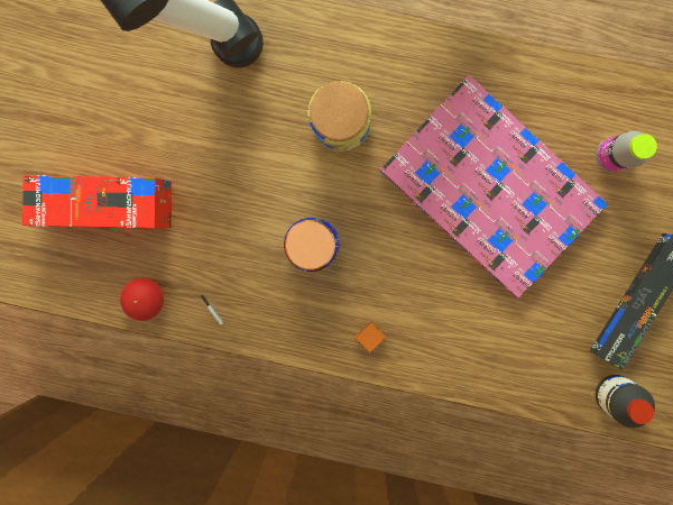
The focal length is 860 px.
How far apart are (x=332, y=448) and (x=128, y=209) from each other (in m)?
1.094

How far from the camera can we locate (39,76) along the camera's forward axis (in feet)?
4.020

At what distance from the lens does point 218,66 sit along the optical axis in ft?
3.994

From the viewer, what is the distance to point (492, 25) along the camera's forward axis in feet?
6.584

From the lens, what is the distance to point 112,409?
2066 mm

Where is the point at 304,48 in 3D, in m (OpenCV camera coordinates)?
(-0.045, -0.287, 1.213)

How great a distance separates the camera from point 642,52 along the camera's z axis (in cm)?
199.9

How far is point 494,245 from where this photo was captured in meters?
1.182

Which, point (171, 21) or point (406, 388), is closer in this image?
point (171, 21)

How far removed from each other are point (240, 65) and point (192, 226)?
23.5cm

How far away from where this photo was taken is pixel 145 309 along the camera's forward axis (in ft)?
3.871

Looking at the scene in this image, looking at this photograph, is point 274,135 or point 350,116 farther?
point 274,135

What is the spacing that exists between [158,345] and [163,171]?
915 millimetres

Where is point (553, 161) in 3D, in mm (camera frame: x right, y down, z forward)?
(296, -124, 1176)

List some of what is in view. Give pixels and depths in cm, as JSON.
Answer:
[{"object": "block", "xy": [370, 337], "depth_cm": 119.9}, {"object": "box", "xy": [643, 301], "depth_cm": 117.3}, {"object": "bottle", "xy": [625, 401], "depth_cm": 112.1}]

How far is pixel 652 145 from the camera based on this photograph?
3.494ft

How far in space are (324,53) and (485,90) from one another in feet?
0.754

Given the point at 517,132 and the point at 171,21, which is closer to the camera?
the point at 171,21
